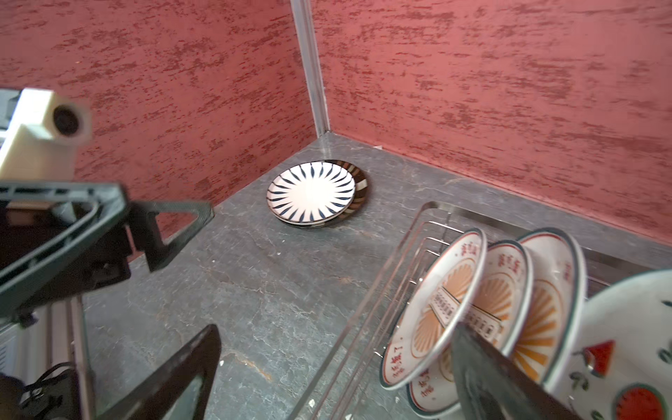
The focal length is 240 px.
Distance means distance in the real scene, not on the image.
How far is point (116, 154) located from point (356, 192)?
1.616 feet

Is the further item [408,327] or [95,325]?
[95,325]

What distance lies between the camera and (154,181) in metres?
0.535

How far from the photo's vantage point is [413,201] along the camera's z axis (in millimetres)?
505

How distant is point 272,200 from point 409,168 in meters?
0.340

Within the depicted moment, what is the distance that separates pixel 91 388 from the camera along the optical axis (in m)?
0.342

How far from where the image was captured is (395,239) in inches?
17.51

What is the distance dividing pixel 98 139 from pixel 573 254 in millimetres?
687

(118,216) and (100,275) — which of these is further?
(100,275)

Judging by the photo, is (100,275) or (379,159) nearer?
(100,275)

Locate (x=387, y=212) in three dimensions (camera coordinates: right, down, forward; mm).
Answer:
(116, 16, 496)

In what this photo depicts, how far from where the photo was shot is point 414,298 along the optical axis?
32.2 centimetres

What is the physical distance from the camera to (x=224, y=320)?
0.384 metres

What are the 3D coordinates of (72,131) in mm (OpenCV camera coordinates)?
(-203, -53, 184)

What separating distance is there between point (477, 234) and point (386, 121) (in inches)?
18.06

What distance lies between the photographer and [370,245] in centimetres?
44.3

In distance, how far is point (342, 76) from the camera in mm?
663

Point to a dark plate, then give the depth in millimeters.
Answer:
(359, 182), 545 millimeters
